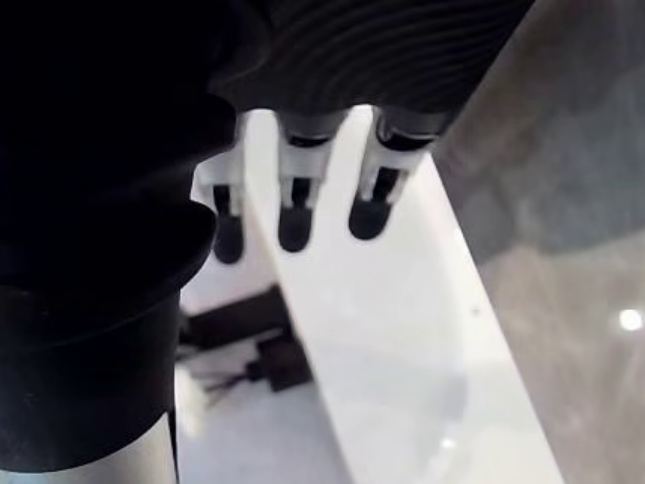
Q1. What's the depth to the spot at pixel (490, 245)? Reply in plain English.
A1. Maybe 12.8 centimetres.

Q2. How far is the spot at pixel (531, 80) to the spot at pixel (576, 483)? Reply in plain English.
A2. The distance is about 9.9 centimetres.

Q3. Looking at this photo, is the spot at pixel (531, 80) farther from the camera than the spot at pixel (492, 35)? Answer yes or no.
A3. yes

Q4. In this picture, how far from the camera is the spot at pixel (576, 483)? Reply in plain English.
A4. Somewhere near 11.9 centimetres.

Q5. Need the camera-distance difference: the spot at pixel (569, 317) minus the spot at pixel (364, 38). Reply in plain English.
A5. 4.2 centimetres behind.

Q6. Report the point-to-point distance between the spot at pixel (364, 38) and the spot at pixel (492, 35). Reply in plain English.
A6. 1.9 centimetres

